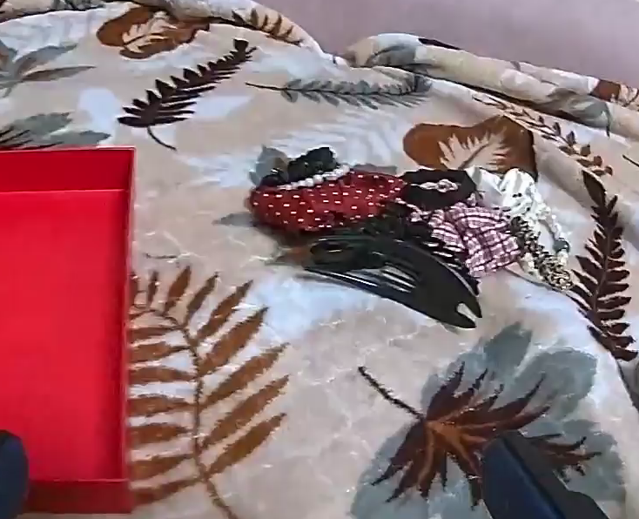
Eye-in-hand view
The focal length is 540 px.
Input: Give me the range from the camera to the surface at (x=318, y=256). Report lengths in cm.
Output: 32.0cm
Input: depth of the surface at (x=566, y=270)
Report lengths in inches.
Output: 14.7in
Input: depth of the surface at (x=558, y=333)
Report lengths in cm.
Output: 30.0cm
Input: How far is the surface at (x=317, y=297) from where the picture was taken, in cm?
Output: 31.1cm
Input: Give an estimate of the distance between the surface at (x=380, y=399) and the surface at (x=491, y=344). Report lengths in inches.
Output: 3.3in
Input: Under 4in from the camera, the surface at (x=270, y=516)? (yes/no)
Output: no
